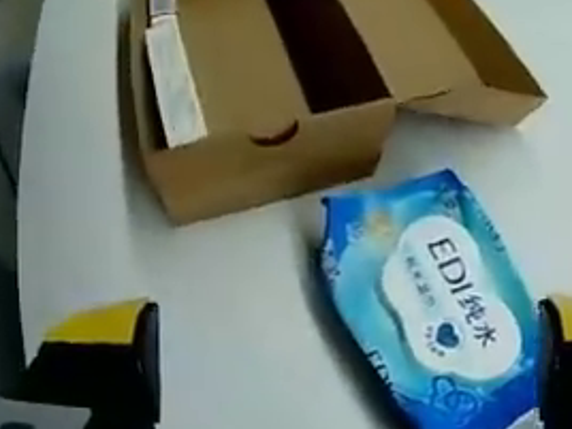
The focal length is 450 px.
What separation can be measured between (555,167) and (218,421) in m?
0.332

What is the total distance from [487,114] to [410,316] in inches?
6.40

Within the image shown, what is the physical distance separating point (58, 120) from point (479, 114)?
353 mm

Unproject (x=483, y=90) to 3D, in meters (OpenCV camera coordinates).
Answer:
(0.127, -0.076, 0.261)

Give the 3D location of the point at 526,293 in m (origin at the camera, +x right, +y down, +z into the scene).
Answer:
(0.150, 0.058, 0.259)

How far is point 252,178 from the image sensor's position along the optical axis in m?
0.290

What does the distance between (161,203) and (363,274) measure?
158 mm

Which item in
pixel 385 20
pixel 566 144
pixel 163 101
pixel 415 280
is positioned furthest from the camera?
pixel 566 144

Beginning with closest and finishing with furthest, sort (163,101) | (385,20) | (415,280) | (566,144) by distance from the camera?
(415,280) < (163,101) < (385,20) < (566,144)

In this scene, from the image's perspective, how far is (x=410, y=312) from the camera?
0.252m

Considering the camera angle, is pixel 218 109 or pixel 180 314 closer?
pixel 180 314

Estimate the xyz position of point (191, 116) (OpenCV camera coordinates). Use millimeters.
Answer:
(-63, -62, 287)

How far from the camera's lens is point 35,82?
384mm

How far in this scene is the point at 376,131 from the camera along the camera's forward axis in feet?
0.922

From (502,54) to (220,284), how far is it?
0.984 ft

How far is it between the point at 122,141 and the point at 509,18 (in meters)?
0.425

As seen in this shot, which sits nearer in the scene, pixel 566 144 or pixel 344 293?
pixel 344 293

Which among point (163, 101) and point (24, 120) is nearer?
point (163, 101)

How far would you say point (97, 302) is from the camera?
29.8cm

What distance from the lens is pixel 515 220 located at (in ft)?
1.050

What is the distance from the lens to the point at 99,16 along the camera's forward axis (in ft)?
1.391

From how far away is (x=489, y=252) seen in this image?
0.271 m

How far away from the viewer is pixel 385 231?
27.9 cm
